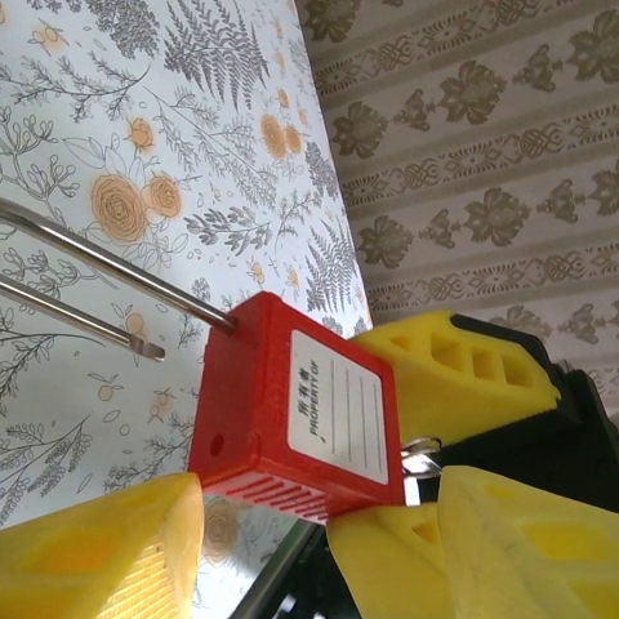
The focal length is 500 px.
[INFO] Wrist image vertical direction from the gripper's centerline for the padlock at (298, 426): up
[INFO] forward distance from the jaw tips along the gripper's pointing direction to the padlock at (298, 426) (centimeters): 0.7
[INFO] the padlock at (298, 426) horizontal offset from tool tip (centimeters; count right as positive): -0.4
